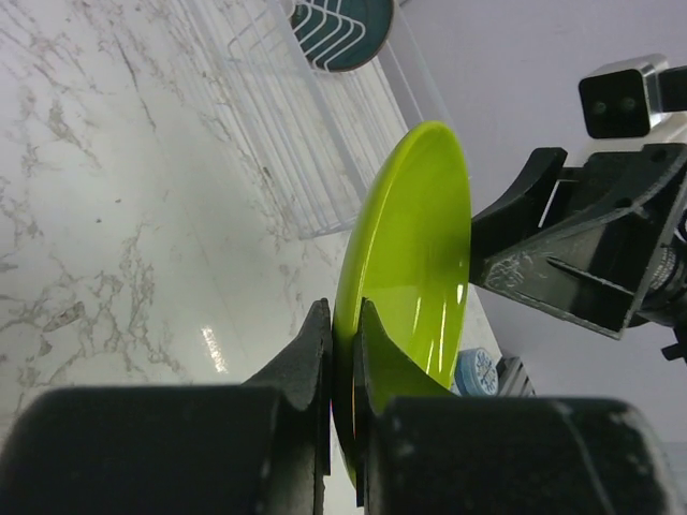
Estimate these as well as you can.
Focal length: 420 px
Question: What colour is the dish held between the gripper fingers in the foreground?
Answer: Lime green

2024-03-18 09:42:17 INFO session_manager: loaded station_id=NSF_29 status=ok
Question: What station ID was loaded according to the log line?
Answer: The station ID loaded was NSF_29.

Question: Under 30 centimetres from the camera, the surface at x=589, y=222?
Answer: yes

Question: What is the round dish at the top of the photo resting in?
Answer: The round dish is resting in a white wire rack.

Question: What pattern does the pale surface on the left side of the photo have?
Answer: Grey marble-like veins

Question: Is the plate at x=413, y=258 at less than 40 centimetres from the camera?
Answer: yes

